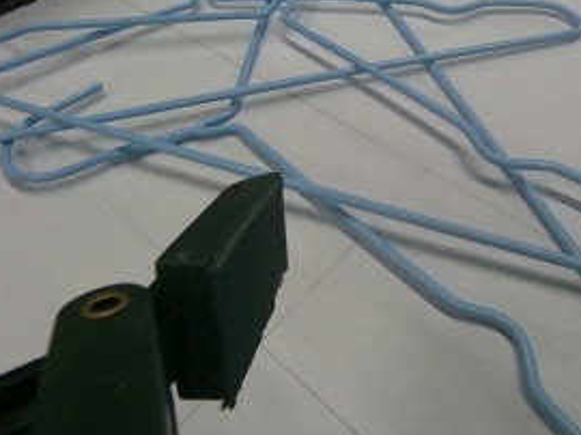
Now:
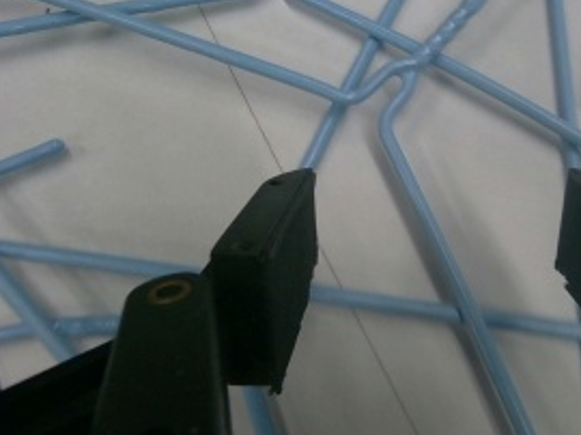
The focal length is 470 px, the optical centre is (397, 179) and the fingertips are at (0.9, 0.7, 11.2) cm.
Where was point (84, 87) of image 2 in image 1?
[106, 67]
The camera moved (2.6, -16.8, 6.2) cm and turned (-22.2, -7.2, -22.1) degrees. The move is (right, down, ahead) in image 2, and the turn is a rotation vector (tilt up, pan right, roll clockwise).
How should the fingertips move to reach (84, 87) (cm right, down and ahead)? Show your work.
Match in image 1: (106, 67)
Lens distortion: small
Without the rotation = (106, 67) rotated by (22.2, 7.2, 22.1) degrees = (234, -255)
Disparity in y = -255 − 87 = -342 px
Pixels from centre = -255 − 179 = -434 px
Depth = (focal length × move down − pixels from centre × move ahead) / disparity = (470 × (-16.8) − (-434) × 6.2) / (-342) = (-7896 − (-2690.8)) / (-342) = -5205.2 / (-342) = 15.2 cm
Right of the camera = (x − centre x) × depth / focal length = (84 − 397) × 15.2 / 470 = -10.1 cm
Down from the camera = (y − centre y) × depth / focal length = (87 − 179) × 15.2 / 470 = -3.0 cm
Offset = (right, down, depth) − fingertips = (-10.1, -3.0, 15.2) − (0.9, 0.7, 11.2) = (-11.0, -3.7, 4.0) cm
If I closed now, would that point be between the fingertips? no
